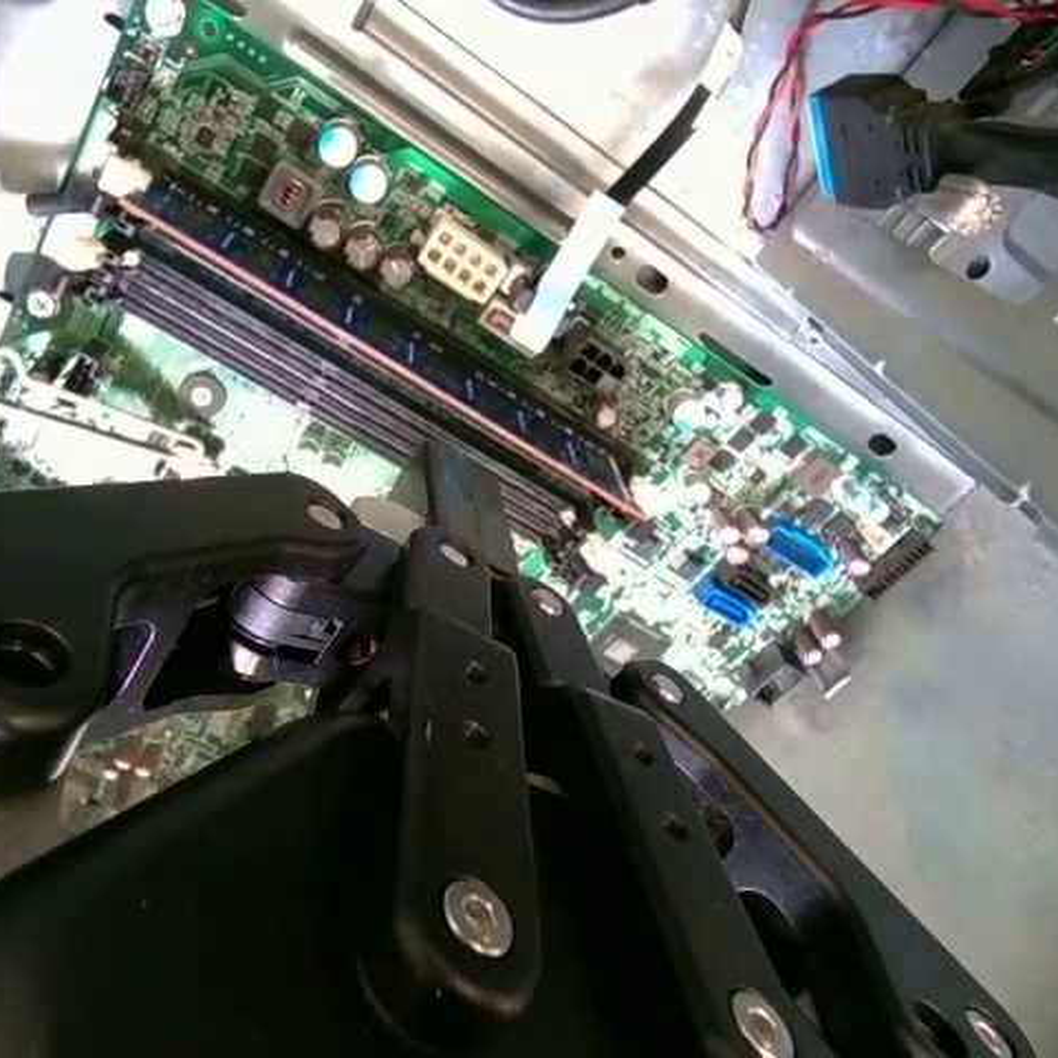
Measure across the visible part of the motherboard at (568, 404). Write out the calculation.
Actual span: about 24.4 cm
Edges: (52, 233), (938, 528)
Span in the image = sqrt((938 - 52)^2 + (528 - 233)^2) = 934 px
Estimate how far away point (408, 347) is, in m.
0.20
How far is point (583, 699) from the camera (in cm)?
9.6
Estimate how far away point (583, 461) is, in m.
0.21
